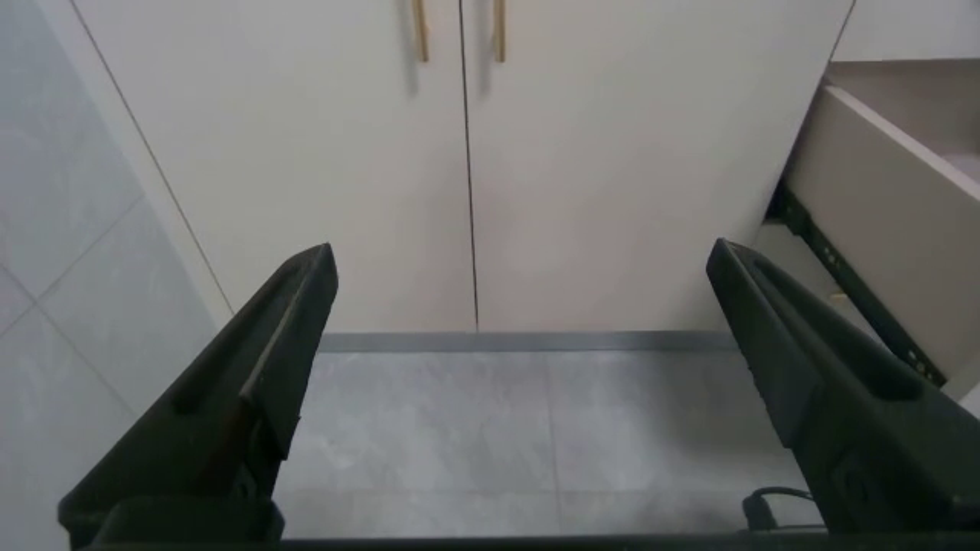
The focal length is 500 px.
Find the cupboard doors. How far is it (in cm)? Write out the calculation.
Location: (614, 153)
Edges: (470, 165), (783, 165)
Apparent size = 783 − 470 = 313 px
Actual size ≈ 41.4 cm
Depth = focal length × actual size ÷ apparent size = 500 × 41.4 ÷ 313 = 66.1 cm
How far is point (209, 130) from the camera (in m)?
0.615
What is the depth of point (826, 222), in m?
0.607
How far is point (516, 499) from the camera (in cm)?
78.5
